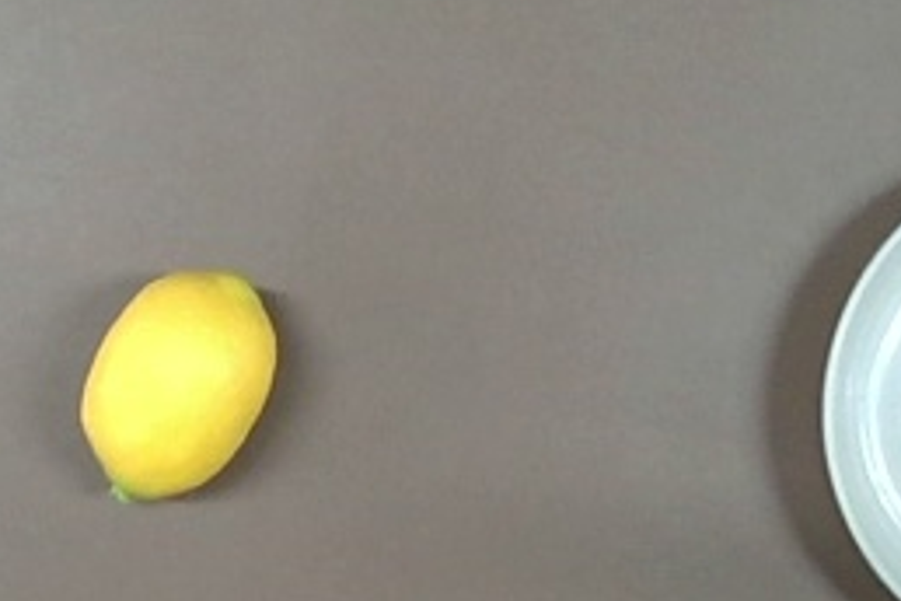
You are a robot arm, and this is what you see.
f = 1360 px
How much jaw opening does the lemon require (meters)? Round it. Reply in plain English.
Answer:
About 0.06 m across.
